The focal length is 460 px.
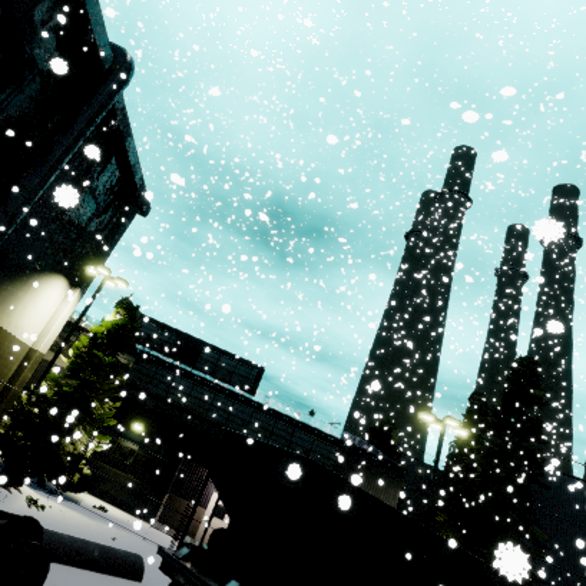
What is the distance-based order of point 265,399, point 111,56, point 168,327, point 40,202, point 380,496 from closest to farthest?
point 111,56 < point 40,202 < point 380,496 < point 168,327 < point 265,399

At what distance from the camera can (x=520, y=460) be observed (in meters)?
34.9

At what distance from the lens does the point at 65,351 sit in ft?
91.7

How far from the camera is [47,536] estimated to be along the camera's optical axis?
12839 mm

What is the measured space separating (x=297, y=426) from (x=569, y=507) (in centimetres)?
2330

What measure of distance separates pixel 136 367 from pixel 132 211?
9.58m

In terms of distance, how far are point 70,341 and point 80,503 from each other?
973 cm

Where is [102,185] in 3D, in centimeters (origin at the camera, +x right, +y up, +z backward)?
(-1040, 589, -2376)

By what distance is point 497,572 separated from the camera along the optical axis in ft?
59.5

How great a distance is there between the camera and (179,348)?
31912 millimetres

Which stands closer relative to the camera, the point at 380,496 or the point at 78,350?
the point at 78,350

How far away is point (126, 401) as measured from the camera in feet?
90.1

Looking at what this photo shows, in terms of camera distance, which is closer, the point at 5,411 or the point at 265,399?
the point at 5,411

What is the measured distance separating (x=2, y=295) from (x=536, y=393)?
35.8 meters

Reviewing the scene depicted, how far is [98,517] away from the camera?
2099 cm

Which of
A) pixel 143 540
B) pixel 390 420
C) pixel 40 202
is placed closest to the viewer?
pixel 40 202

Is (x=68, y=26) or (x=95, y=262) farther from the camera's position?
(x=95, y=262)

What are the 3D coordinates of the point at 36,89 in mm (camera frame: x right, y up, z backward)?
(-9629, 7610, -15725)

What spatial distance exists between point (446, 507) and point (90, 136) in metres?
34.4

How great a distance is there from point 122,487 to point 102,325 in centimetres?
872

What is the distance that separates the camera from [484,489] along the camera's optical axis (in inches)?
1417

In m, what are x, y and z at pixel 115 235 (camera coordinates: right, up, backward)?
(-10.86, 3.57, -27.06)

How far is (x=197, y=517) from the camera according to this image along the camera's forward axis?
91.8 ft
